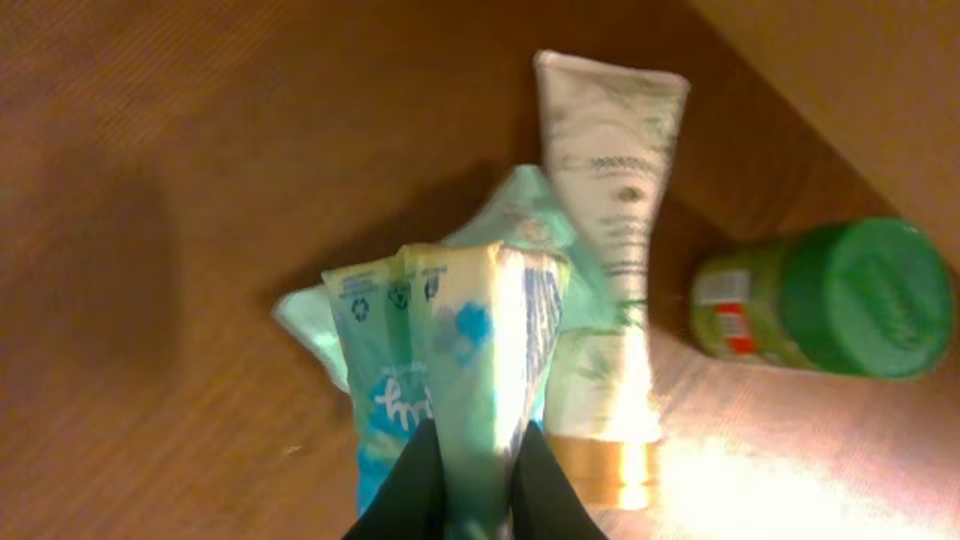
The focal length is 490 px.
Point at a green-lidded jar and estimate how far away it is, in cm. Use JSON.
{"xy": [828, 300], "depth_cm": 18.8}
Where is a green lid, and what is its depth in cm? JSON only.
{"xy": [864, 287], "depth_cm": 19.2}
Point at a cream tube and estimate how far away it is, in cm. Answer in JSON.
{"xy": [611, 107], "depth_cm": 23.1}
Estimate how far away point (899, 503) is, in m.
0.289
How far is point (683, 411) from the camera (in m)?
0.258
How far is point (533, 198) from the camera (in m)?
0.222
